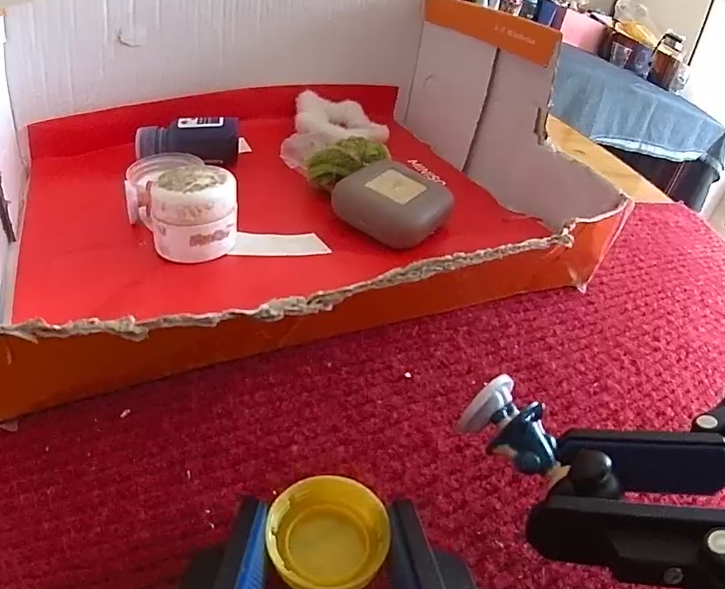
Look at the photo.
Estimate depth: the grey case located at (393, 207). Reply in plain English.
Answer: Depth: 217 millimetres.
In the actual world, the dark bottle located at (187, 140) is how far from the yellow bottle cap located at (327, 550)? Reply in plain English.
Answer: Roughly 224 millimetres.
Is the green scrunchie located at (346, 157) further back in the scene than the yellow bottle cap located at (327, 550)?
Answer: Yes
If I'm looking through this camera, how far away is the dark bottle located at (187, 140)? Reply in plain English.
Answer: Approximately 248 millimetres.
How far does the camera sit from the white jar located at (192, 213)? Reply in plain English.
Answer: The white jar located at (192, 213) sits about 178 millimetres away.
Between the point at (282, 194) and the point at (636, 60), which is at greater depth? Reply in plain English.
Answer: The point at (636, 60) sits farther back.
